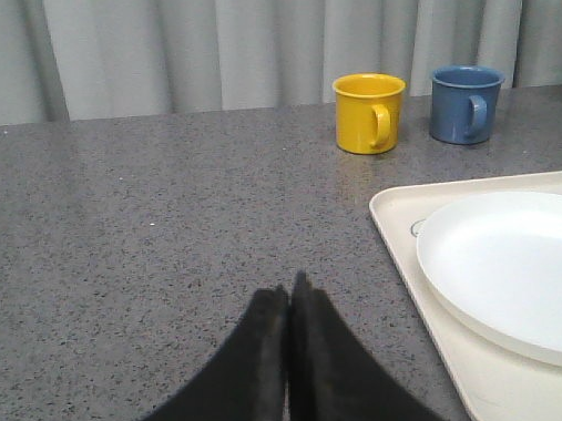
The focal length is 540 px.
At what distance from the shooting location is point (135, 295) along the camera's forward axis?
396mm

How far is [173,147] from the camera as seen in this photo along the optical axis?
635 millimetres

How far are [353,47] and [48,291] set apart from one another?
0.503m

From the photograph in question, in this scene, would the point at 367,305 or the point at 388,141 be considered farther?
the point at 388,141

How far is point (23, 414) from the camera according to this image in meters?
0.309

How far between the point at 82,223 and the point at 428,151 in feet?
1.195

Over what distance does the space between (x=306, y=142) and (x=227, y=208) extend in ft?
0.567

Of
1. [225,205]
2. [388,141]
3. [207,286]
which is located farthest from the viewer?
[388,141]

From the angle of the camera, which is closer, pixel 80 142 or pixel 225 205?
pixel 225 205

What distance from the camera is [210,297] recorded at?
390 mm

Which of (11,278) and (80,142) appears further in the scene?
(80,142)

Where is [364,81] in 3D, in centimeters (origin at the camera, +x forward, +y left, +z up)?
(61.3, -9.4, 14.6)

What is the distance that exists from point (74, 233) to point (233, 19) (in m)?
0.358

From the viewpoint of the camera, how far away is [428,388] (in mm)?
310

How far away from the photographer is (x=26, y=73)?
0.697 meters

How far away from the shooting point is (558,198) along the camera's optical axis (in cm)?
45.0

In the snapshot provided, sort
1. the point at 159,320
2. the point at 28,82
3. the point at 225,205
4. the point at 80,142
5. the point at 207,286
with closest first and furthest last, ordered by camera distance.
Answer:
the point at 159,320 → the point at 207,286 → the point at 225,205 → the point at 80,142 → the point at 28,82

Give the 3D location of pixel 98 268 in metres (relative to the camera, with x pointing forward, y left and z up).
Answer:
(0.427, 0.142, -0.045)

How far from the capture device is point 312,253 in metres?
0.433

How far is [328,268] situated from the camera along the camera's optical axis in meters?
0.414

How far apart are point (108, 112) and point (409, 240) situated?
1.537 feet

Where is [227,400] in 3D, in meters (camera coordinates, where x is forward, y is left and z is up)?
(0.072, 0.007, -0.025)

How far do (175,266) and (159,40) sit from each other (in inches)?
15.24
